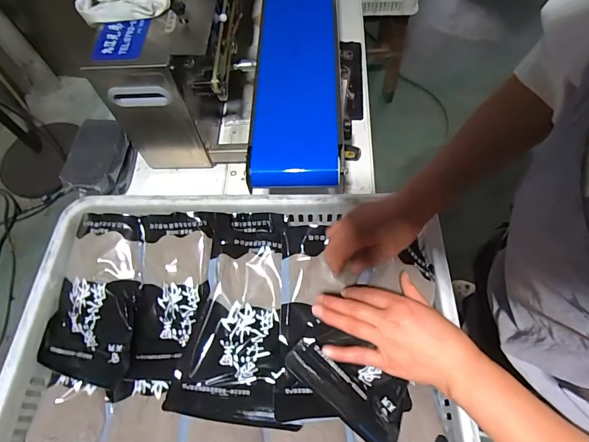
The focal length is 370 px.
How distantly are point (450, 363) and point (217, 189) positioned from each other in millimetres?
551

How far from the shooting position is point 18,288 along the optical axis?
1444mm

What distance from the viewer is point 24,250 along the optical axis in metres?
1.513

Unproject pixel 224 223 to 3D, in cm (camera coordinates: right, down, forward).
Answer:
(-11.0, 0.4, 57.1)

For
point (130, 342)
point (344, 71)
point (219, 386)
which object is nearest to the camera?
point (219, 386)

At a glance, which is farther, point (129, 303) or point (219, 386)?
point (129, 303)

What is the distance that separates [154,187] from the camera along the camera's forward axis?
76.4 cm

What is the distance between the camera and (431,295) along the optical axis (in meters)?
0.510

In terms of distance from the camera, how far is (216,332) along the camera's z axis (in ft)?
1.647

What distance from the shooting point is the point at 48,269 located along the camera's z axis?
0.566 metres

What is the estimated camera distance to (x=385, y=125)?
67.35 inches

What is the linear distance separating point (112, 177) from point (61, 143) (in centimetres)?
124.1

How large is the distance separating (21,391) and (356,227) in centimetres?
50.9

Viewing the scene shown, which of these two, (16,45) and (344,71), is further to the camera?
(16,45)

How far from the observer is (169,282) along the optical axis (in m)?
0.536

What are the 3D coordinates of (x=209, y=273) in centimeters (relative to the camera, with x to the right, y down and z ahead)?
(-12.4, 7.5, 53.5)

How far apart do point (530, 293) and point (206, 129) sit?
0.682 m

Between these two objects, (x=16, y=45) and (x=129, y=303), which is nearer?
(x=129, y=303)

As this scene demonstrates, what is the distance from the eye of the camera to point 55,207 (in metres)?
1.601

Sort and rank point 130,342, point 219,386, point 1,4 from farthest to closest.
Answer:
1. point 1,4
2. point 130,342
3. point 219,386

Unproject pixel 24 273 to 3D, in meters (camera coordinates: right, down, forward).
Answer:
(-1.084, 0.208, 1.479)

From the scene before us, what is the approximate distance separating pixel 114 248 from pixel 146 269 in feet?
0.207

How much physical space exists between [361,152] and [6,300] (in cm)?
147.3
